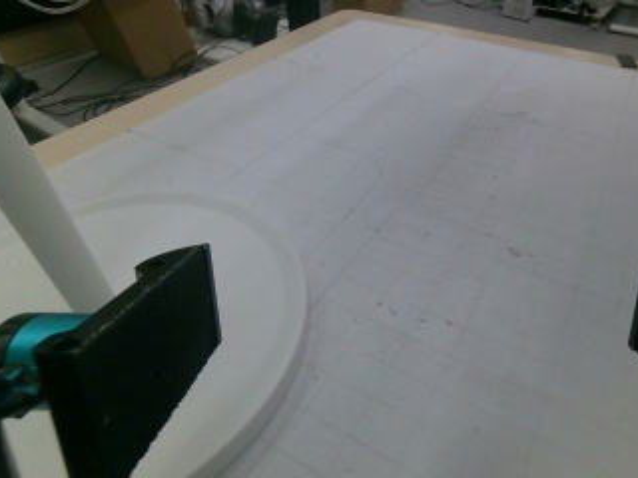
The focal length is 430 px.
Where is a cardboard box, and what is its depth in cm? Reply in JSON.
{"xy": [136, 28], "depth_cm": 167.4}
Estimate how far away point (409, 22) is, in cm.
65.1
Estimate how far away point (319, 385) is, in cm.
20.5
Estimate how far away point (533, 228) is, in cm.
29.6
